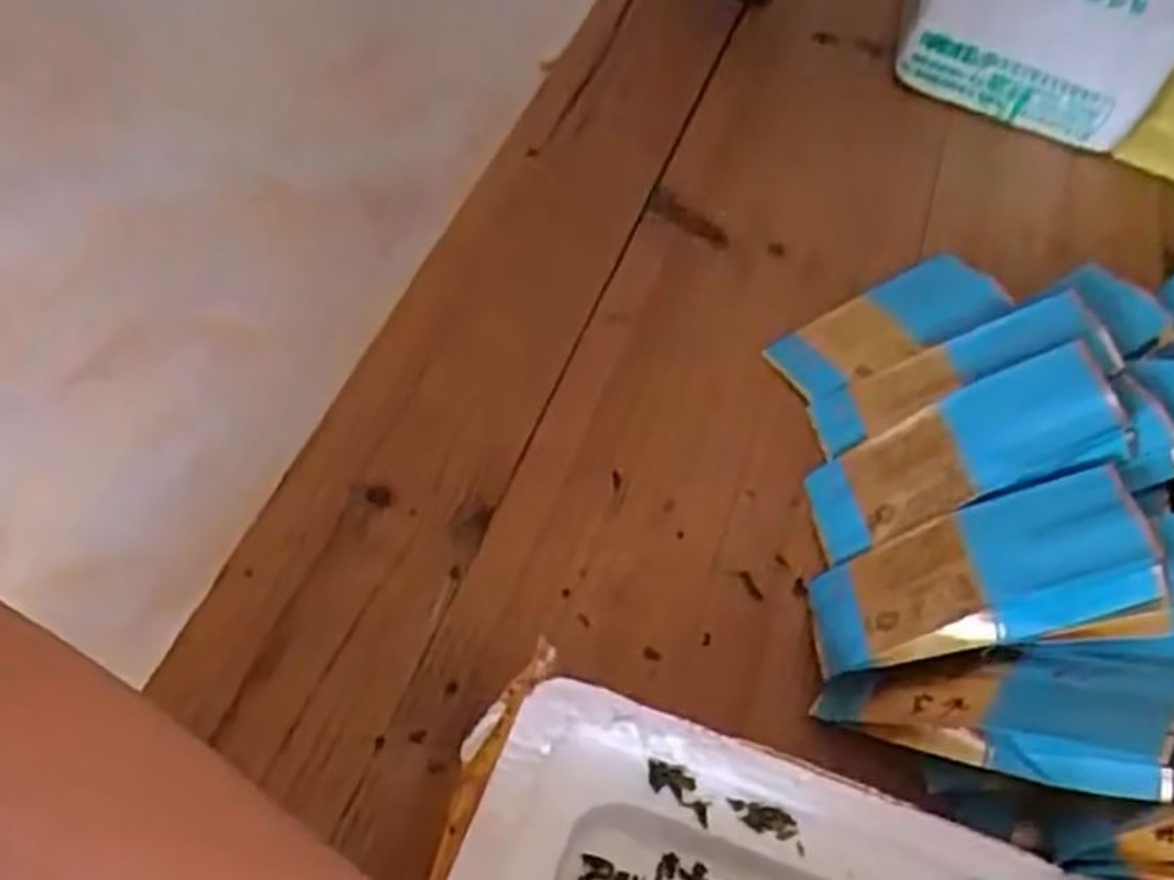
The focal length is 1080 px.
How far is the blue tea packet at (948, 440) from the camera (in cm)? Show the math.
Opposite edges: (809, 508), (1115, 391)
Actual span ≈ 14.0 cm
Span in pixels = √((1115 − 809)² + (508 − 391)²) = 328 px
Depth = focal length × actual span ÷ span in pixels = 1080 × 14.0 ÷ 328 = 46.1 cm
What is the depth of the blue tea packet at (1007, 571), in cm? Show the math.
Opposite edges: (813, 631), (1154, 530)
Actual span ≈ 14.2 cm
Span in pixels = √((1154 − 813)² + (631 − 530)²) = 356 px
Depth = focal length × actual span ÷ span in pixels = 1080 × 14.2 ÷ 356 = 43.1 cm
